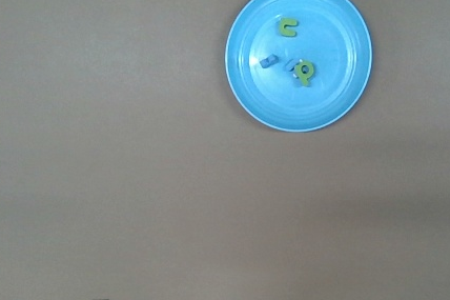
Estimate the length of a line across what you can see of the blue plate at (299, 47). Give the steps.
Physical span ≈ 19.9 cm
Edges: (225, 56), (371, 56)
Span in the image = 371 − 225 = 146 px
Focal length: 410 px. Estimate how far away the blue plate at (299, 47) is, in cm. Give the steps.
Depth = focal length × physical span ÷ span in the image = 410 × 19.9 ÷ 146 = 55.9 cm
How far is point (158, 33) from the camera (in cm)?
58.6
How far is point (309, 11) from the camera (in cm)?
55.8
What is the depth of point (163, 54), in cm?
59.1
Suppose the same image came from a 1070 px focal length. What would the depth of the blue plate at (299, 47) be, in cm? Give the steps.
Depth = focal length × physical span ÷ span in the image = 1070 × 19.9 ÷ 146 = 145.8 cm
